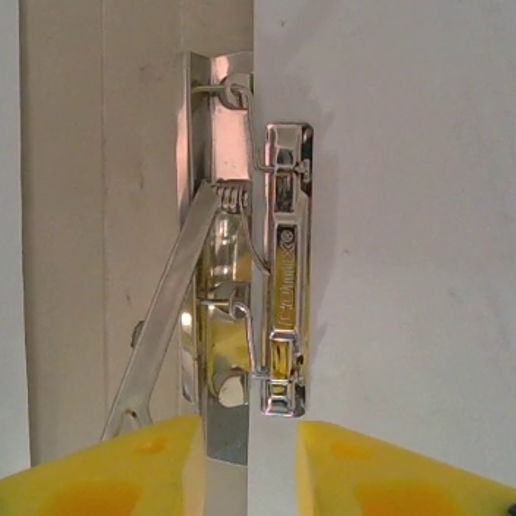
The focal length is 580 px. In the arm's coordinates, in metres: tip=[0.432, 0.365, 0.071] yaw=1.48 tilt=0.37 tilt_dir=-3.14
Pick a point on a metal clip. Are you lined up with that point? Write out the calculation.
Metal clip: at (270, 249)
Going straight down, the gripper lands at: (258, 368)
Gap right in the picture ≈ 0.003 m
Gap up in the picture ≈ 0.027 m
Picture right, in the arm's axes = (cos(yaw), sin(yaw)) = (cos(1.48), sin(1.48)) = (0.091, 0.996)
Picture up, in the arm's axes = (-sin(yaw), cos(yaw)) = (-0.996, 0.091)
Move = gap right × picture right + gap up × picture up = 0.003 × (0.091, 0.996) + 0.027 × (-0.996, 0.091) = (-0.027, 0.005) m
Target = tip + move = (0.432, 0.365) + (-0.027, 0.005) = (0.405, 0.370) m
Length of the move = √((-0.027)² + 0.005²) = 0.027 m
Lined up (within 0.02 m)? 0.027 ≥ 0.02, so no
